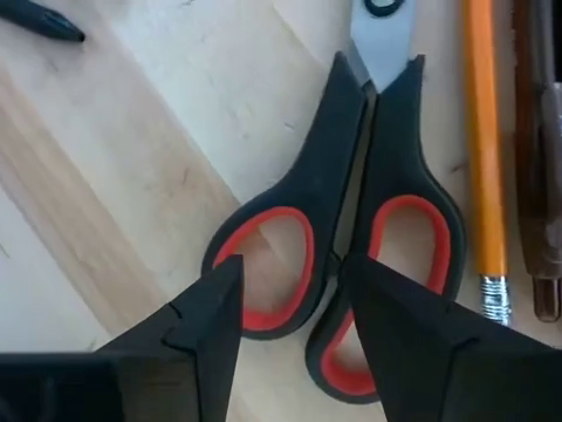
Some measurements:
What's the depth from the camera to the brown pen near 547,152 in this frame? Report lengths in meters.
0.09 meters.
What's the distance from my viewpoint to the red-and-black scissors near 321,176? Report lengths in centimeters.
10 centimeters.
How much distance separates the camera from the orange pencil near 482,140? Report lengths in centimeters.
9 centimeters.
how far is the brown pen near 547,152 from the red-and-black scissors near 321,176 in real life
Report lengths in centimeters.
5 centimeters.
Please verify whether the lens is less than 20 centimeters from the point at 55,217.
Yes.
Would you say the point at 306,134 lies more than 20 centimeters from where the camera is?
No.
